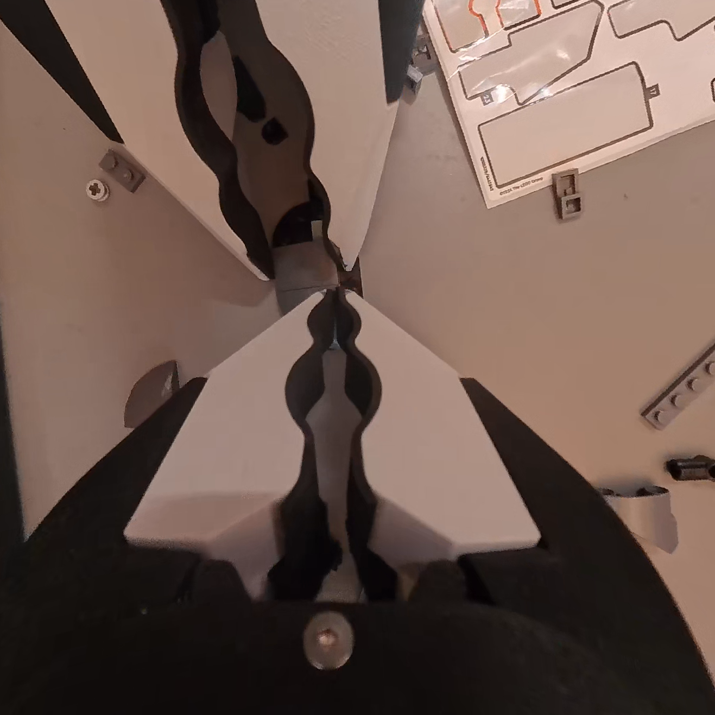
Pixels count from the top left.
The spot at pixel column 631, row 432 lies at roughly 171 mm from the camera.
The distance of the spot at pixel column 300, row 2 from the spot at pixel column 631, row 432 is about 174 mm.
In camera coordinates, the spot at pixel column 206, row 391 has a depth of 90 mm.
In camera coordinates, the spot at pixel column 304, row 476 has a depth of 74 mm.
The camera is separated from the spot at pixel column 18, row 250 by 167 mm.
